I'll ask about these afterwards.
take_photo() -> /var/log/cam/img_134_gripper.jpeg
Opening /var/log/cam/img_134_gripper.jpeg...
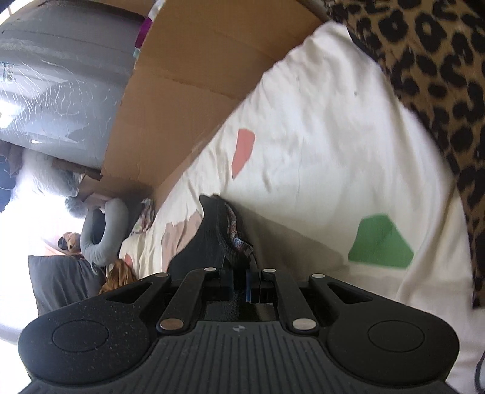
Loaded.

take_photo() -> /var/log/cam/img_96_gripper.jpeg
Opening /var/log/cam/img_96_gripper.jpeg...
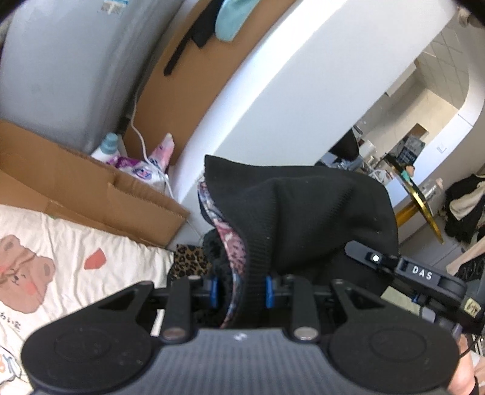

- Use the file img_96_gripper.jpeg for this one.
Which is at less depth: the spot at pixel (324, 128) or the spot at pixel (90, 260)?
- the spot at pixel (324, 128)
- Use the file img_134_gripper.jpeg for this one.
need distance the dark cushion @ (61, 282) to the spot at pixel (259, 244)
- 96.6 cm
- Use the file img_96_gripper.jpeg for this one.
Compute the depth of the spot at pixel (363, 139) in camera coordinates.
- 262.4 cm
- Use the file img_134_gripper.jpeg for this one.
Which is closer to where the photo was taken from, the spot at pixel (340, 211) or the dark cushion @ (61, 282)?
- the spot at pixel (340, 211)
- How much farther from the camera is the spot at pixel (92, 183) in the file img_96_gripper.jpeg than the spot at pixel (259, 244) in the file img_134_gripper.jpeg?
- 22.0 cm
